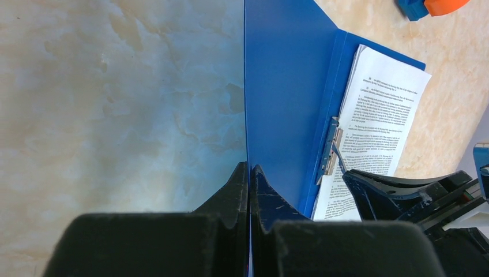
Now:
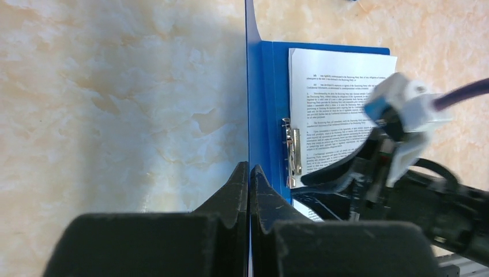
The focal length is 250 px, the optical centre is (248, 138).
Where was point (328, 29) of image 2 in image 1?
[379, 40]
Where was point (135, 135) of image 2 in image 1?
[152, 88]
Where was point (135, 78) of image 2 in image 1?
[177, 10]
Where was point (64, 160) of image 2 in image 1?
[42, 91]
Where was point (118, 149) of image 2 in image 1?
[125, 99]
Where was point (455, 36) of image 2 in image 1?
[454, 89]
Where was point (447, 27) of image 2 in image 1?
[453, 78]
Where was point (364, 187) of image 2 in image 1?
moved
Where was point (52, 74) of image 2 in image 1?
out of view
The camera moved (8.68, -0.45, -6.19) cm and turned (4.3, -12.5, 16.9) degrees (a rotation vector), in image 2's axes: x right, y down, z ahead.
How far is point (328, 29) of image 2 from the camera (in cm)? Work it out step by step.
In image 1: (379, 40)
Lens distortion: small
With the camera's turn undone = (379, 40) rotated by (-4.3, 12.5, -16.9) degrees = (414, 4)
Disparity in x = 414 - 328 = 86 px
Pixels from centre = 414 - 248 = 166 px
Depth = (focal length × move right - pixels from centre × move ahead) / disparity = (250 × 8.68 - 166 × (-6.19)) / 86 = (2170 - (-1027.54)) / 86 = 3197.54 / 86 = 37.2 cm
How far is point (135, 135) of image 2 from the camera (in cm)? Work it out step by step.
In image 1: (152, 88)
Lens distortion: small
With the camera's turn undone = (152, 88) rotated by (-4.3, 12.5, -16.9) degrees = (204, 130)
Disparity in x = 204 - 135 = 69 px
Pixels from centre = 204 - 248 = -44 px
Depth = (focal length × move right - pixels from centre × move ahead) / disparity = (250 × 8.68 - (-44) × (-6.19)) / 69 = (2170 - 272.36) / 69 = 1897.64 / 69 = 27.5 cm
